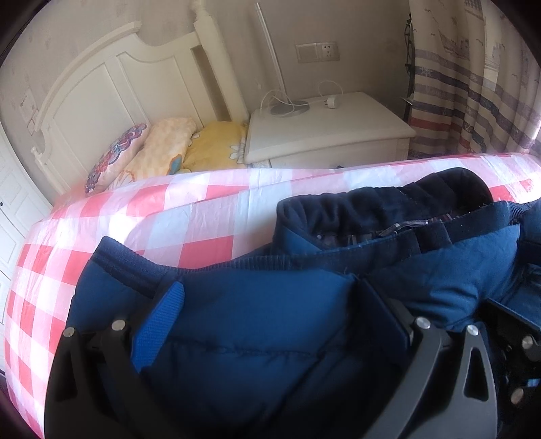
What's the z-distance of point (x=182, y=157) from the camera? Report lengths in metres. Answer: Roughly 0.634 metres.
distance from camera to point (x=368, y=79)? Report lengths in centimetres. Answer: The camera is 66.0 centimetres from point (x=368, y=79).
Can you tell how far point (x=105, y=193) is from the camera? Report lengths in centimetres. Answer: Estimated at 26.3 centimetres.
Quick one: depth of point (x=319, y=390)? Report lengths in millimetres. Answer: Roughly 69 millimetres.
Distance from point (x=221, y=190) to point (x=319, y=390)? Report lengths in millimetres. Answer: Around 242 millimetres, point to point.
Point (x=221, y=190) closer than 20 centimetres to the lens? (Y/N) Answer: N.
